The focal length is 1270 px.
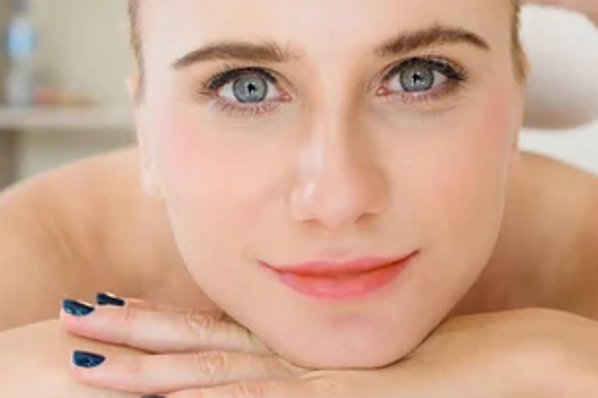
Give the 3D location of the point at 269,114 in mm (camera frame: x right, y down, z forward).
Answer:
(-20, -58, 872)

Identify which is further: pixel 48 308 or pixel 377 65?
pixel 48 308

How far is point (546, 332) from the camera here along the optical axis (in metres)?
0.89

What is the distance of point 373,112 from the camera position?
87cm

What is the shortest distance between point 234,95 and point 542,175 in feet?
1.63

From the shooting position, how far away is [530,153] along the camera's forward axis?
53.1 inches

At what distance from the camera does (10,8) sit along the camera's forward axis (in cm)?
403

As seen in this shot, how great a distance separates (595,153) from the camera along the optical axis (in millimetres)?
2490

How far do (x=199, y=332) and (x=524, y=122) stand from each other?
20.4 inches

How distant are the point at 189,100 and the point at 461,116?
7.6 inches

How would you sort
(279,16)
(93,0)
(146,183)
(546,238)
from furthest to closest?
1. (93,0)
2. (546,238)
3. (146,183)
4. (279,16)

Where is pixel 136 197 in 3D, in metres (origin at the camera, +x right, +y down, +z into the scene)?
(-0.17, 0.00, 1.31)

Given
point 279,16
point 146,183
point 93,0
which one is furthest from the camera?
point 93,0

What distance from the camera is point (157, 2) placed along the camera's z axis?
3.10 feet

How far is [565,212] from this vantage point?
1272 mm

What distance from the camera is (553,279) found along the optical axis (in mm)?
1254

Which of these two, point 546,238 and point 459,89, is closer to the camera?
point 459,89

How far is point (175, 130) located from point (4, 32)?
3206mm

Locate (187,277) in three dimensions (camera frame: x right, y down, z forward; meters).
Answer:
(-0.11, 0.08, 1.27)

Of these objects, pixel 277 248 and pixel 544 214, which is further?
pixel 544 214

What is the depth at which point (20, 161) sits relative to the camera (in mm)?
4157

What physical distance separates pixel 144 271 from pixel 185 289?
5cm

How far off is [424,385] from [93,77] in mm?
3411
